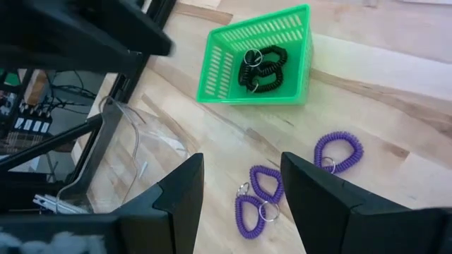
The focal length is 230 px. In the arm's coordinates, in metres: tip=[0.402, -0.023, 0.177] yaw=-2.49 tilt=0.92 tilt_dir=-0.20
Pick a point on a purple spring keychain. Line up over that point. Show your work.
Purple spring keychain: pixel (335, 136)
Where the gripper would land: (348, 179)
Error right in the image: about -0.007 m
Error up in the image: about 0.048 m
Image right, in the arm's axes = (cos(yaw), sin(yaw)) = (cos(-2.49), sin(-2.49)) = (-0.795, -0.606)
Image up, in the arm's axes = (-sin(yaw), cos(yaw)) = (0.606, -0.795)
Move = error right * image right + error up * image up = -0.007 * (-0.795, -0.606) + 0.048 * (0.606, -0.795) = (0.035, -0.034) m
New position = tip + move = (0.402, -0.023) + (0.035, -0.034) = (0.437, -0.057) m
Length of the move = sqrt(0.035^2 + (-0.034)^2) = 0.049 m
Lined up already (within 0.02 m)? 0.049 >= 0.02, so no
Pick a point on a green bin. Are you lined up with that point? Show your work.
Green bin: pixel (280, 29)
Where the gripper would land: (348, 179)
Error right in the image: about -0.048 m
Error up in the image: about 0.191 m
Image right, in the arm's axes = (cos(yaw), sin(yaw)) = (cos(-2.49), sin(-2.49)) = (-0.795, -0.606)
Image up, in the arm's axes = (-sin(yaw), cos(yaw)) = (0.606, -0.795)
Move = error right * image right + error up * image up = -0.048 * (-0.795, -0.606) + 0.191 * (0.606, -0.795) = (0.154, -0.123) m
New position = tip + move = (0.402, -0.023) + (0.154, -0.123) = (0.556, -0.146) m
Length of the move = sqrt(0.154^2 + (-0.123)^2) = 0.197 m
Lined up (within 0.02 m)? 0.197 >= 0.02, so no
